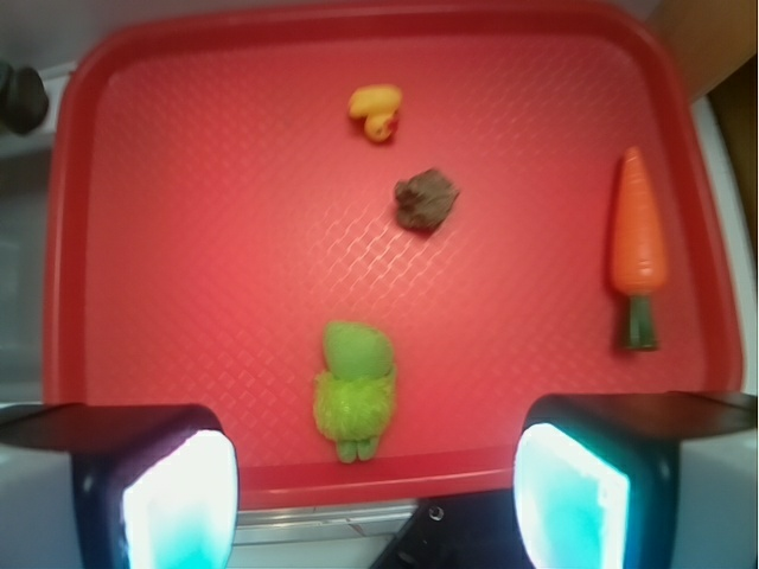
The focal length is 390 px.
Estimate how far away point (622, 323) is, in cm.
23.1
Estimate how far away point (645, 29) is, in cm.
25.0
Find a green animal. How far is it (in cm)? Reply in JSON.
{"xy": [354, 402], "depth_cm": 19.2}
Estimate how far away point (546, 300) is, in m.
0.23
